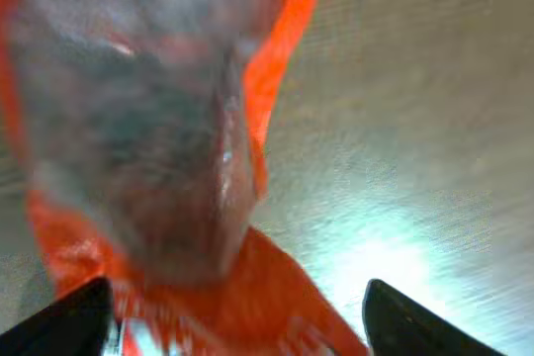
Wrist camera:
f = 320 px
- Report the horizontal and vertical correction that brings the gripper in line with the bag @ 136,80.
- left by 3.5 cm / up by 5.5 cm
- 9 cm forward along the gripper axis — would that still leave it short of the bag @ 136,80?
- no
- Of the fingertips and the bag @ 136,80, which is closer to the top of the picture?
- the bag @ 136,80
